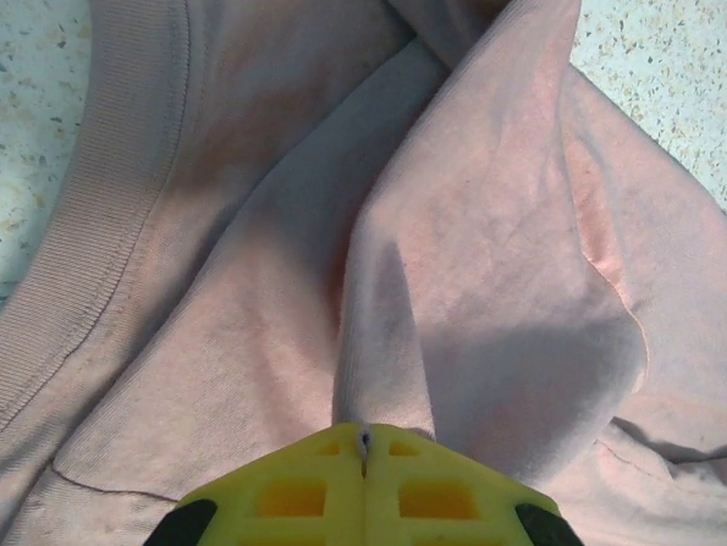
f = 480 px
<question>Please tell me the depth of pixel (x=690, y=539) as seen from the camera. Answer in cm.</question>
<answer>roughly 32.5cm</answer>
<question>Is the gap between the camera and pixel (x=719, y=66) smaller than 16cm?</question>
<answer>no</answer>
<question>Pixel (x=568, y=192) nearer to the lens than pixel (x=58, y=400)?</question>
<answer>no</answer>
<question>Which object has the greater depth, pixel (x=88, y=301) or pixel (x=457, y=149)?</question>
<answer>pixel (x=457, y=149)</answer>
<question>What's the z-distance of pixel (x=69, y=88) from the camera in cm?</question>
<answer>roughly 12.2cm</answer>
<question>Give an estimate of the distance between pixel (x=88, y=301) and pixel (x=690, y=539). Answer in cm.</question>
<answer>roughly 39.9cm</answer>
